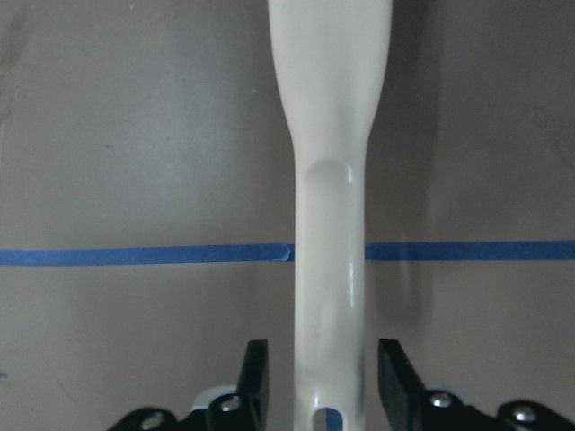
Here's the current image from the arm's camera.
the spot at column 538, row 294 vs the spot at column 345, row 21, which is further away Answer: the spot at column 538, row 294
How far away from the viewer does the spot at column 473, row 360 sit? Report lengths in metres. Answer: about 0.218 metres
Between the spot at column 538, row 294 and the spot at column 473, row 360, what's the distance? Report lengths in metres. Answer: about 0.048 metres
Please compute the straight-line distance between the spot at column 268, row 156 and the spot at column 8, row 331. Report lengths in metres. Answer: about 0.200 metres
